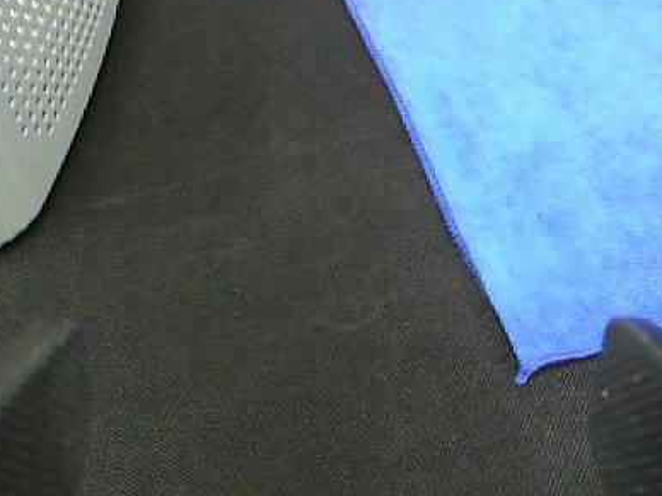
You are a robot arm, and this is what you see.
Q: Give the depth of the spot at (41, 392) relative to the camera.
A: 0.106 metres, roughly.
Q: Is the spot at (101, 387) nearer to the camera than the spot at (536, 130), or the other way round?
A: That's the spot at (101, 387).
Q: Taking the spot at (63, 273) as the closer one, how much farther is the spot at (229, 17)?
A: Depth difference is 0.112 metres.
